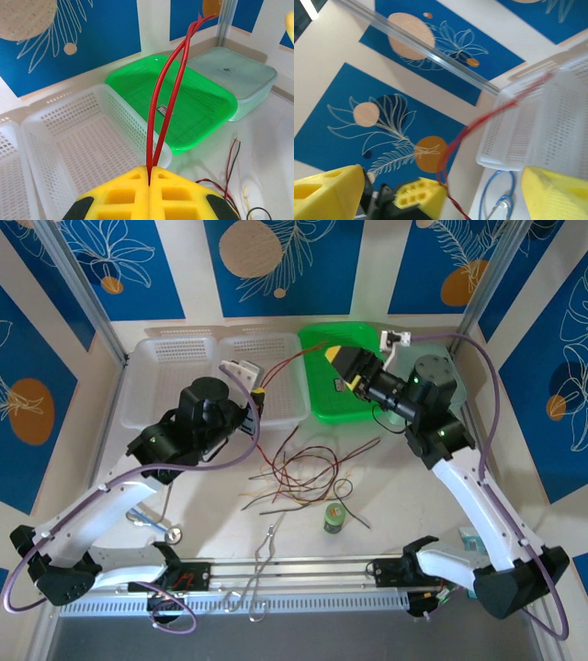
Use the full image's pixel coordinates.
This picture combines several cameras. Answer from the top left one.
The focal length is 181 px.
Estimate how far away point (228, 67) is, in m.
0.619
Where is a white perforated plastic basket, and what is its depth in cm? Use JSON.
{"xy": [68, 151], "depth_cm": 52.2}
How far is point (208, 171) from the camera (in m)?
0.463
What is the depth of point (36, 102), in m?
0.556
